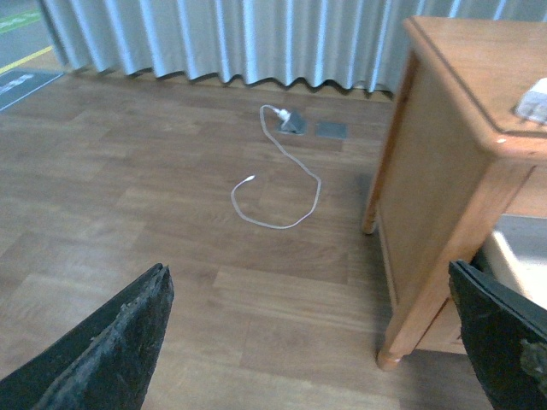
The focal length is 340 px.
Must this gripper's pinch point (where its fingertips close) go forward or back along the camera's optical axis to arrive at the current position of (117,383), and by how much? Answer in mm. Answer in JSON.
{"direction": "back", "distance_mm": 26}

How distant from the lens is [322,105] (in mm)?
1550

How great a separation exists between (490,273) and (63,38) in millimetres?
1985

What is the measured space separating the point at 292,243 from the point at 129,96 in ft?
3.891

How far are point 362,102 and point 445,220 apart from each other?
131.8 cm

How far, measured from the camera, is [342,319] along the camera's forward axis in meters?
0.723

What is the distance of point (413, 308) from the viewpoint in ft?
1.586

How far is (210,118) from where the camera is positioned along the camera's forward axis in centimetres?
143.0

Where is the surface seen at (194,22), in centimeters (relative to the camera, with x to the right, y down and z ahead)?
(-35.1, -83.4, 150.7)

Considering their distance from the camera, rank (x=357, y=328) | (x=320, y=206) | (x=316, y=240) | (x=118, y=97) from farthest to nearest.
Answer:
1. (x=118, y=97)
2. (x=320, y=206)
3. (x=316, y=240)
4. (x=357, y=328)

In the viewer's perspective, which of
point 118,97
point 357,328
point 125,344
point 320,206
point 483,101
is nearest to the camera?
point 125,344

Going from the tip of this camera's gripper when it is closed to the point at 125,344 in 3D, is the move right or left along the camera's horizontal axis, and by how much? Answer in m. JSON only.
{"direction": "left", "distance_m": 0.042}

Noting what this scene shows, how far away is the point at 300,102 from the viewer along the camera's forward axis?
156.0 centimetres

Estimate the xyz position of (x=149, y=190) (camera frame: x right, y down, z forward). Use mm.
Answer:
(-385, -62, 1056)

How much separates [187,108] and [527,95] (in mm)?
1382

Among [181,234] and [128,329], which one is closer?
[128,329]

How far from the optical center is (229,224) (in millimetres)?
945

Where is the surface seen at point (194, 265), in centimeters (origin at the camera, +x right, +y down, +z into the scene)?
(-19.3, 13.5, 83.5)

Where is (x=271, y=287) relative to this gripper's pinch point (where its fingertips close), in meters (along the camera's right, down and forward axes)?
(-0.013, 0.157, 0.686)

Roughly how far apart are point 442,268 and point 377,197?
1.403ft

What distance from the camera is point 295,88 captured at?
5.536ft

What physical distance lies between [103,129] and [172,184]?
503 millimetres

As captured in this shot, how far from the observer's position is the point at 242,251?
0.870 meters

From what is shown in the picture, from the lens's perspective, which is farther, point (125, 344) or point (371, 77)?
point (371, 77)

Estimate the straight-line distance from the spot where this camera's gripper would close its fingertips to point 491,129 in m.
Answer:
0.282

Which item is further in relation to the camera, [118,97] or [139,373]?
[118,97]

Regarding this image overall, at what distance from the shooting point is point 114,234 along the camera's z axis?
913 mm
